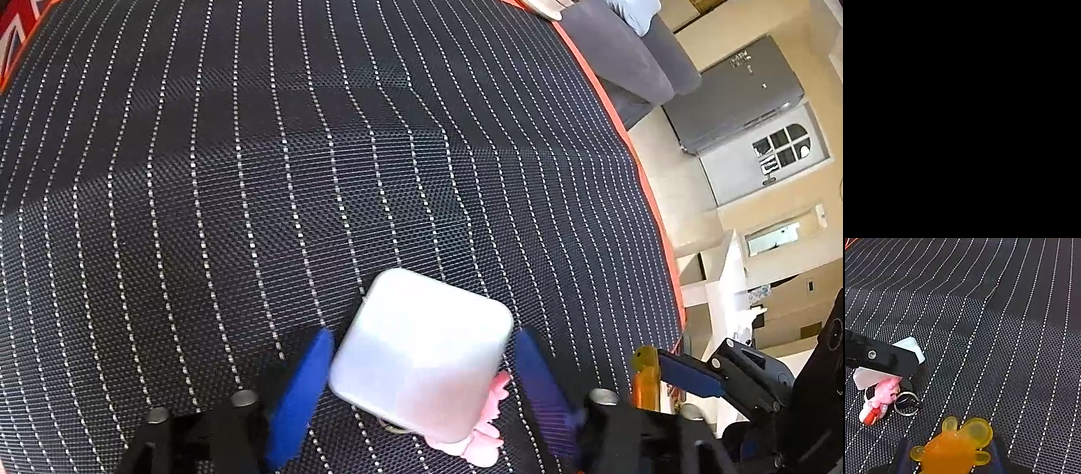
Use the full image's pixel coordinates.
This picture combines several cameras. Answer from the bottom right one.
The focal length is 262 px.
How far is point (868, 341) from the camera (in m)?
0.150
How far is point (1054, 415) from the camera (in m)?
0.183
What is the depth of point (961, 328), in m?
0.239
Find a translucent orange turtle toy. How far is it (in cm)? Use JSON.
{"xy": [950, 457], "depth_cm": 11.7}
